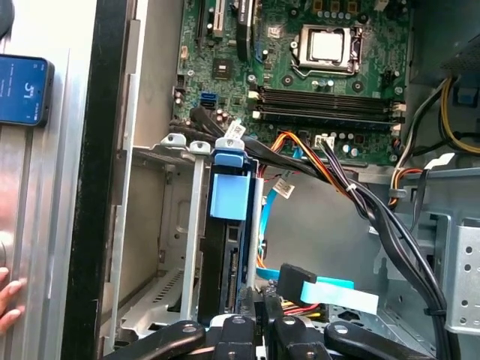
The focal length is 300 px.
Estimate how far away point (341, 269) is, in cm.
33.1
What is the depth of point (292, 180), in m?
0.33
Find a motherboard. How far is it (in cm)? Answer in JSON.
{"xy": [313, 69], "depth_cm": 31.6}
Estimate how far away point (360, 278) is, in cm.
33.0
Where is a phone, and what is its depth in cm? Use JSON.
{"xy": [25, 75], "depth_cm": 33.3}
